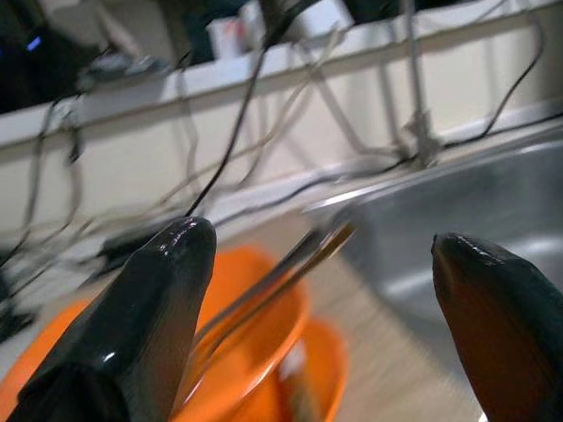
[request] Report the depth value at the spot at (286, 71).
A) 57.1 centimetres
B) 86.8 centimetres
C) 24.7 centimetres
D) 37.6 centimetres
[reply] A
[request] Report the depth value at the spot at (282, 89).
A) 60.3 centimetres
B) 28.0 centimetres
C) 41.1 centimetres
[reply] A
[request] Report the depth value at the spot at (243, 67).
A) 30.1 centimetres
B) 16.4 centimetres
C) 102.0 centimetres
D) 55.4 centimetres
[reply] D
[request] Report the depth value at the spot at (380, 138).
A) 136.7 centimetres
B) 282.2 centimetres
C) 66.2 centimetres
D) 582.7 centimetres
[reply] C
